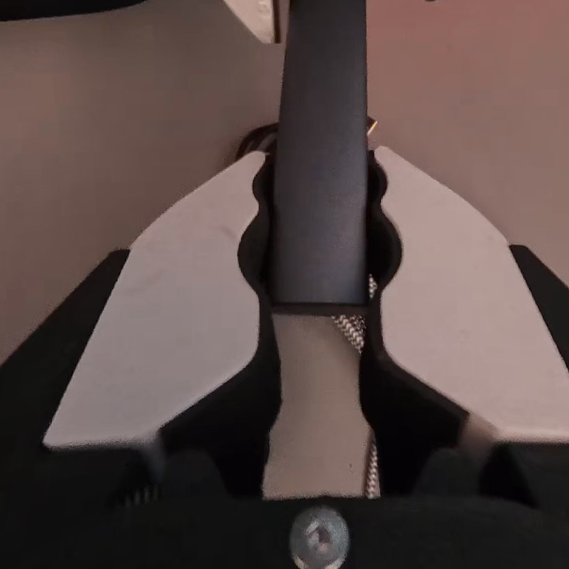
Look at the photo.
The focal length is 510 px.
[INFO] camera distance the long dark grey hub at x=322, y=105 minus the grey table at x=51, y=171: -191 millimetres
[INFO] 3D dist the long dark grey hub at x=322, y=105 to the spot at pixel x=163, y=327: 64 millimetres
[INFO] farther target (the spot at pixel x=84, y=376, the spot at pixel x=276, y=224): The spot at pixel x=276, y=224
